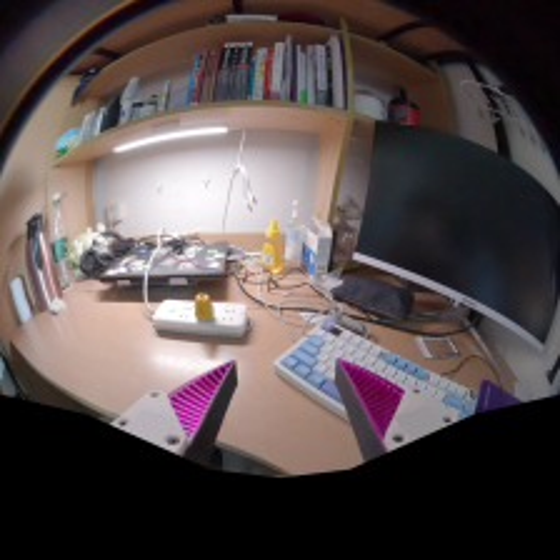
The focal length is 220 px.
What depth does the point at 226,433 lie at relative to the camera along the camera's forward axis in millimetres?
208

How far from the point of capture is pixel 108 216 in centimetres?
72.6

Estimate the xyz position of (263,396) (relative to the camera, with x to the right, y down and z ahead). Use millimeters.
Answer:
(-23, 159, 267)

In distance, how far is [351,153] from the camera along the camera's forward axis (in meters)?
0.752

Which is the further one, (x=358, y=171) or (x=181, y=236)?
(x=358, y=171)

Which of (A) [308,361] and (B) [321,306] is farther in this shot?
(B) [321,306]

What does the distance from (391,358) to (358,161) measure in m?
0.795

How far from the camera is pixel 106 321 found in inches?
14.04

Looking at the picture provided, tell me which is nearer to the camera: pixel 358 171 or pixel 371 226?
pixel 371 226

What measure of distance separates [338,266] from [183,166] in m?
0.704

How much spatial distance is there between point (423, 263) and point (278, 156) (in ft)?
2.200

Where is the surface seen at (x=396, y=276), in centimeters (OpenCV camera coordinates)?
(39.0, -1.1, 66.6)

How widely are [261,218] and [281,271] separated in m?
0.345

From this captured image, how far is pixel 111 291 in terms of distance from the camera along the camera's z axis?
466mm

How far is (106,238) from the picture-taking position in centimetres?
60.4

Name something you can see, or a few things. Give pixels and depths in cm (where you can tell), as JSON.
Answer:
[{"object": "yellowish charger", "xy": [206, 303], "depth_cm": 34.6}, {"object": "wooden desk", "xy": [126, 351], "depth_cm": 29.8}, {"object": "large dark monitor", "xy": [456, 231], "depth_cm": 32.3}, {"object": "white cable", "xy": [146, 296]}, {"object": "white keyboard", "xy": [351, 351], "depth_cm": 30.5}, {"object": "bookshelf", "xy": [238, 81]}]

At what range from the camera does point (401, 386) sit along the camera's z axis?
239mm

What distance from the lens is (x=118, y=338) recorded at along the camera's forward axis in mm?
320
